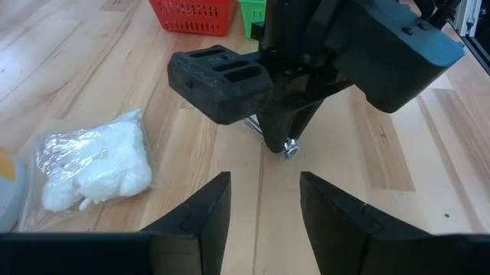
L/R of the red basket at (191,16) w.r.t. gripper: left
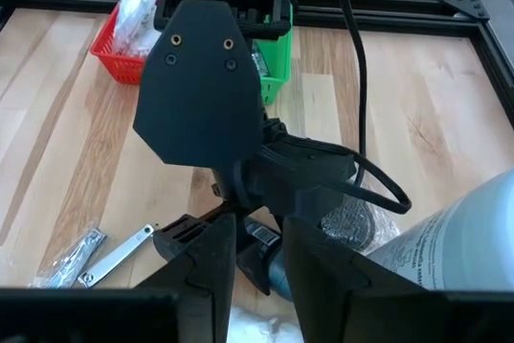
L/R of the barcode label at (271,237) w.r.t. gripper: right
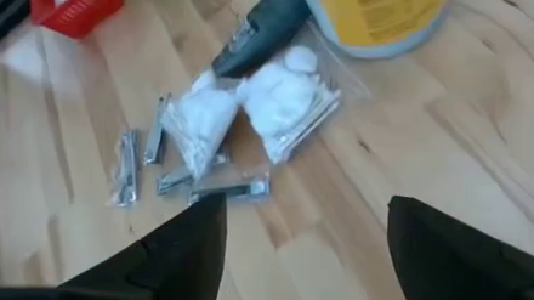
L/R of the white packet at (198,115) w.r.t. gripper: left
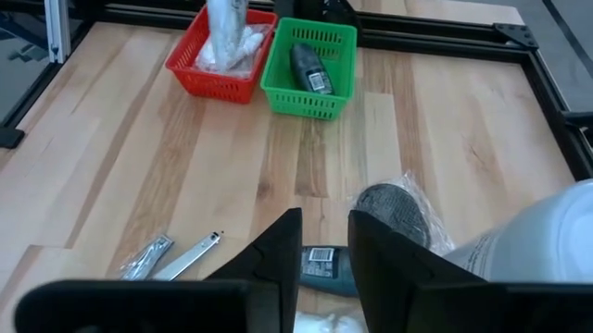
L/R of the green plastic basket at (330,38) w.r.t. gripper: right
